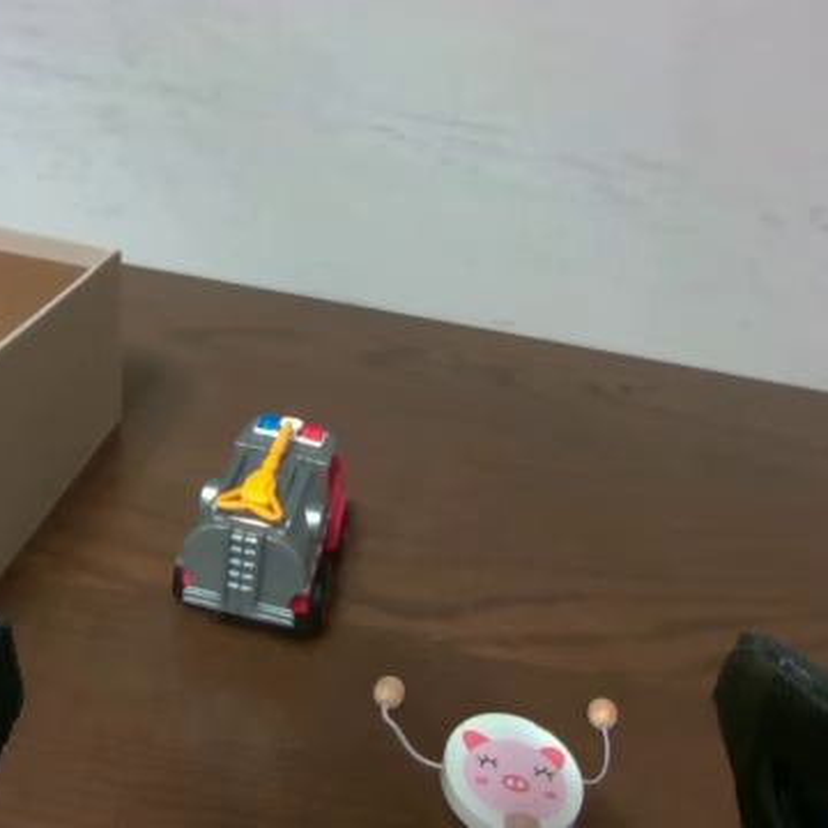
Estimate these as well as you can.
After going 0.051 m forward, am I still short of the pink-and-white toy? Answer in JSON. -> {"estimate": true}
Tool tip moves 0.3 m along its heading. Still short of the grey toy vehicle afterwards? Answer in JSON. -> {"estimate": false}
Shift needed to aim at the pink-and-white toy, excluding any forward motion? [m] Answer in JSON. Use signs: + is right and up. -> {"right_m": 0.053, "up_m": -0.154}
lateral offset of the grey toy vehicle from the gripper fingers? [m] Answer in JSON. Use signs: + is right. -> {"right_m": -0.039}
